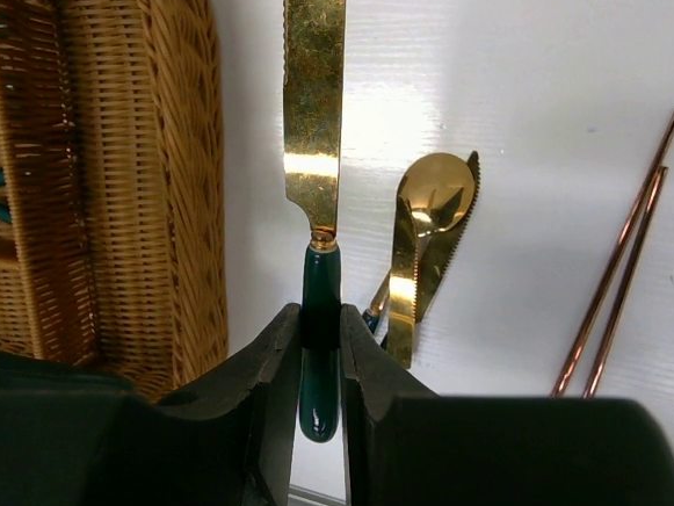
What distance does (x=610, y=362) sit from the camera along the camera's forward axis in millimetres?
247

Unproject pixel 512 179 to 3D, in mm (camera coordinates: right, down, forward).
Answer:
(94, -40, 243)

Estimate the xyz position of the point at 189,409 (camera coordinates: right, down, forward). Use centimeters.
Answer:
(-2.2, 2.3, 6.7)

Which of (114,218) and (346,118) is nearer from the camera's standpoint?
(346,118)

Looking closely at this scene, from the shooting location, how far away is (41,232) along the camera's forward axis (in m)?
0.30

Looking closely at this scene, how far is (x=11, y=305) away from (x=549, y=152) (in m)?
0.42

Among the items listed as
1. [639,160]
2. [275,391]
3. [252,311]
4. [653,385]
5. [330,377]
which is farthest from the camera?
[252,311]

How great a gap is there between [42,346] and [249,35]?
0.24m

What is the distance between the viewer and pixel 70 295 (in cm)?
32.7

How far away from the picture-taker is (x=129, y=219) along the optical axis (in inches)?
12.85

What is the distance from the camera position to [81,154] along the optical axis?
32.5 centimetres

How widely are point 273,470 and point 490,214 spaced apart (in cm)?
20.2

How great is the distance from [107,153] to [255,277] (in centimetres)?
13.8

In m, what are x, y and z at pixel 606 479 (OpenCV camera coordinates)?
(0.018, 0.015, 0.030)

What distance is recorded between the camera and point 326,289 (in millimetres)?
133

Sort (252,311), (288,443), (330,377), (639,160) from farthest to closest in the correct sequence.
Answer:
(252,311) > (639,160) > (330,377) > (288,443)

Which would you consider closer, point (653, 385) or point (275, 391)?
point (275, 391)

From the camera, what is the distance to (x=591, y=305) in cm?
24.4

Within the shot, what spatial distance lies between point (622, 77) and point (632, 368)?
5.98 inches

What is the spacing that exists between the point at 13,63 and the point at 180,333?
0.632 feet

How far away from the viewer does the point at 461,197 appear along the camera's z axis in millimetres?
251

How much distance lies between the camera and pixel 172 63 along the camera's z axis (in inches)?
8.97

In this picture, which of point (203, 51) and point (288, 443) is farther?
point (203, 51)
